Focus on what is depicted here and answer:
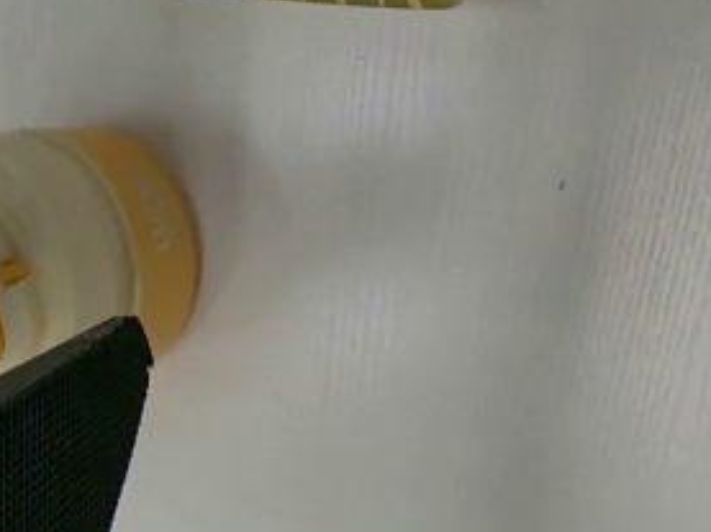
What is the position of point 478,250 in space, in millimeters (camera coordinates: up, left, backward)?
(6, -46, -375)

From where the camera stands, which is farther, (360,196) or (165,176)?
(165,176)

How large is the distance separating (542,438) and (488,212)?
0.087m

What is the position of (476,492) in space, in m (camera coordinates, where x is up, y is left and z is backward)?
(-0.088, -0.048, -0.395)

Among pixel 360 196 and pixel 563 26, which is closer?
pixel 563 26

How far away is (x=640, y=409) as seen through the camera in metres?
0.351

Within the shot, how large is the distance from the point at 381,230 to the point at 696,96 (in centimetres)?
13.4

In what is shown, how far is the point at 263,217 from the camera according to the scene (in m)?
0.427

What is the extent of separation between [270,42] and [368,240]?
0.295 feet

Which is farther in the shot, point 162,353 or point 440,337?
point 162,353

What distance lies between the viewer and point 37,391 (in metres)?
0.118

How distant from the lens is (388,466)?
41.6 centimetres

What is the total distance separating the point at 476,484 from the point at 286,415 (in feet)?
0.299

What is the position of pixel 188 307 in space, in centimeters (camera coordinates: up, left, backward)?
(-1.7, 7.1, -44.9)

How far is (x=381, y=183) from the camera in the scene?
0.392m

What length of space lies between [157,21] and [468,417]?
214 millimetres

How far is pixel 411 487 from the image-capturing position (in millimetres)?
412

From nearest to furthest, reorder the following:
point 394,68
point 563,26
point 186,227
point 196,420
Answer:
point 563,26, point 394,68, point 186,227, point 196,420

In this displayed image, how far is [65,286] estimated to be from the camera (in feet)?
1.349

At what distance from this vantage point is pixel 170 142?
44.8 cm

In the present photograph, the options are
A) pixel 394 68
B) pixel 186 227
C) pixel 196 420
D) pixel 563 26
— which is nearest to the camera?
pixel 563 26

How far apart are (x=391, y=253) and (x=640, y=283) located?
101mm

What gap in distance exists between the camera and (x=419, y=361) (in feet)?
1.305
